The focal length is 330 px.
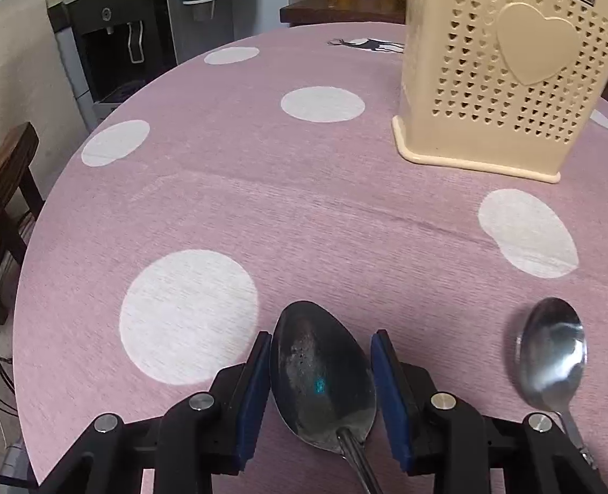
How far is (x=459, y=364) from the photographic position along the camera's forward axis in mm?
118

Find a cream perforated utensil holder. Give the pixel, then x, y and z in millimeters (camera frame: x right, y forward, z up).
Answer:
(511, 73), at (115, 140, 100)

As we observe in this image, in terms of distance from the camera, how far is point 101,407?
0.110 metres

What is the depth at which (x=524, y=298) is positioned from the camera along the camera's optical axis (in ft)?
0.439

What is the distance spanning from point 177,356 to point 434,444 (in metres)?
0.105

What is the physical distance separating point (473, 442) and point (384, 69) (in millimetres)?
349

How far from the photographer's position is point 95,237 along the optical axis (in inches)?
6.78

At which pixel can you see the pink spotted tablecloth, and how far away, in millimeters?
(323,218), 171 millimeters

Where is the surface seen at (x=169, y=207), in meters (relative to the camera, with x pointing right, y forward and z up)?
(-0.080, 0.183, 0.024)

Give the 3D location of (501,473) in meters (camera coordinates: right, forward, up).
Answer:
(0.075, 0.087, -0.087)

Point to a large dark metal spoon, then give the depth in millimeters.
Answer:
[317,379], 97 millimeters

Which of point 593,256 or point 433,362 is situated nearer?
point 433,362

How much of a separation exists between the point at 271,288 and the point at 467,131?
0.150m

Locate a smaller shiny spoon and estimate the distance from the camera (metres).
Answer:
[553,358], 0.096 metres

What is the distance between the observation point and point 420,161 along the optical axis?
198 mm

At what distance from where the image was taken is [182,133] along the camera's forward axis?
237 millimetres

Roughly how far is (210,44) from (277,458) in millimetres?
833

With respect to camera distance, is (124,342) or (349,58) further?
(349,58)

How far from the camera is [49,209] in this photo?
0.193 meters

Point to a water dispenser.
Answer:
(118, 19)

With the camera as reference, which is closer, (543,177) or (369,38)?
(543,177)

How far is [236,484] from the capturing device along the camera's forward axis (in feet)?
0.307
